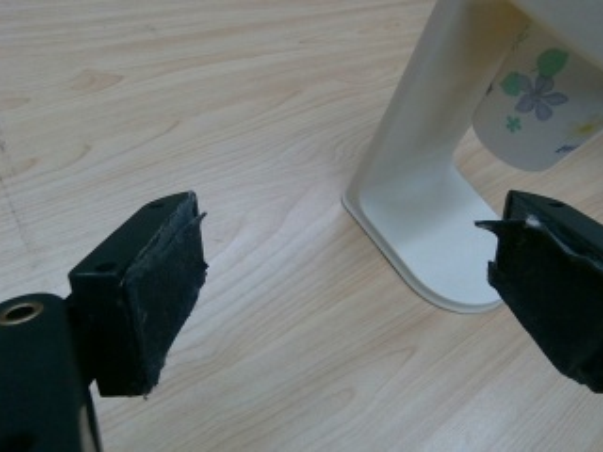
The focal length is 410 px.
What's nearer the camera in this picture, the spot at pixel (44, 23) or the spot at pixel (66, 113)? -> spot at pixel (66, 113)
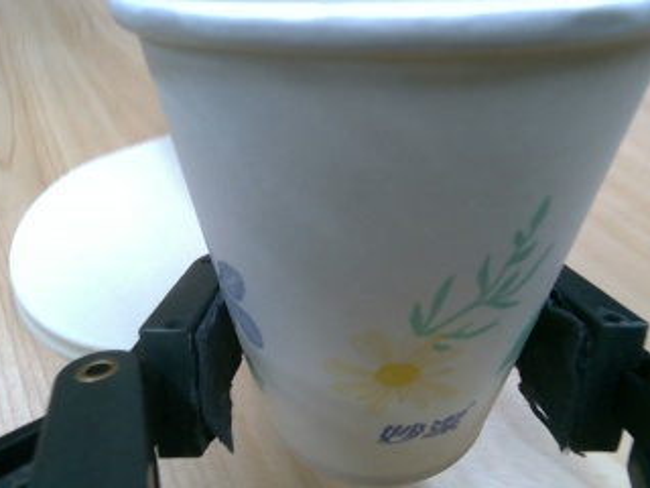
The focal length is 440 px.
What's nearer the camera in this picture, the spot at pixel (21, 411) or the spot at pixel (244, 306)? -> spot at pixel (244, 306)
